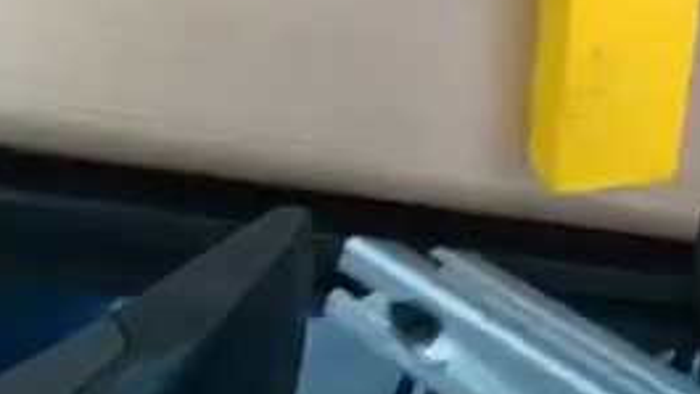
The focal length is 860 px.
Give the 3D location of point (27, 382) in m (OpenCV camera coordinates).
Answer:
(-0.023, 0.013, 0.066)

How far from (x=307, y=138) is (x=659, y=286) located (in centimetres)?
7.7

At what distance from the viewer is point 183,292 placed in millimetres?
79

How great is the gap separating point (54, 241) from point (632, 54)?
112 millimetres

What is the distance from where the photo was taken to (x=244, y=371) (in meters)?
0.077

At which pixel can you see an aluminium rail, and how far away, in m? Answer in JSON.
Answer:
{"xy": [519, 390], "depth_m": 0.147}

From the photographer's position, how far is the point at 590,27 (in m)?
0.145

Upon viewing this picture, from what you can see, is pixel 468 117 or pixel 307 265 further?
pixel 468 117

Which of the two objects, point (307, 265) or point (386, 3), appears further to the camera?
point (386, 3)

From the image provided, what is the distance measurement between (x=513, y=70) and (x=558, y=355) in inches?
2.10

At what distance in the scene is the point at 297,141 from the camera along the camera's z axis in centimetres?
16.4

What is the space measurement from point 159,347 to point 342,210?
0.103 meters

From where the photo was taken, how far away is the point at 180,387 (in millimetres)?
64

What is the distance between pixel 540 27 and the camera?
0.506 feet

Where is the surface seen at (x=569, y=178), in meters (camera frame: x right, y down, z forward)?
(0.042, -0.004, 0.161)

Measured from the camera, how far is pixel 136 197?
0.537ft

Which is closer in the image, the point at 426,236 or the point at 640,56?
the point at 640,56

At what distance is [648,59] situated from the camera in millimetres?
150
